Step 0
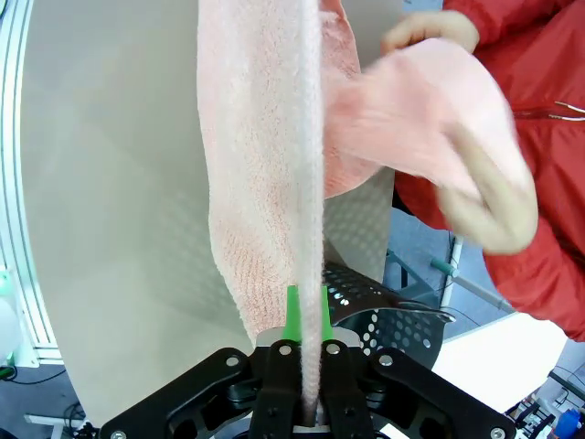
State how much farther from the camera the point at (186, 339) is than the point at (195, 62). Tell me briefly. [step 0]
I'd say 10.5 cm.

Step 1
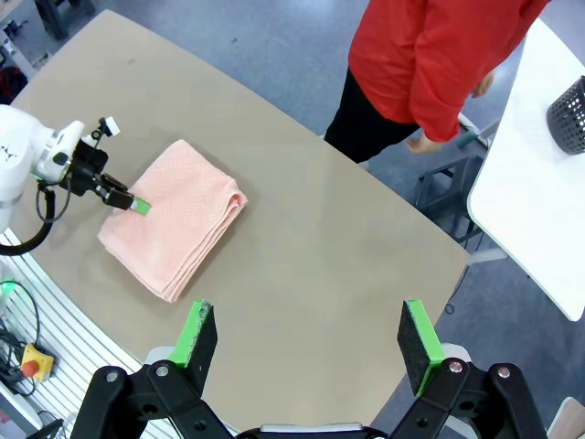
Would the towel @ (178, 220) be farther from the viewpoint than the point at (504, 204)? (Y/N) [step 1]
N

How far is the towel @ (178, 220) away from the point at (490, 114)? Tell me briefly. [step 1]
About 222.9 cm, straight-line.

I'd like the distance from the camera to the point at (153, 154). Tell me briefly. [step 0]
The depth is 41.9 cm.

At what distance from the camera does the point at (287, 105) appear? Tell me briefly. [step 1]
It's 168.8 cm away.

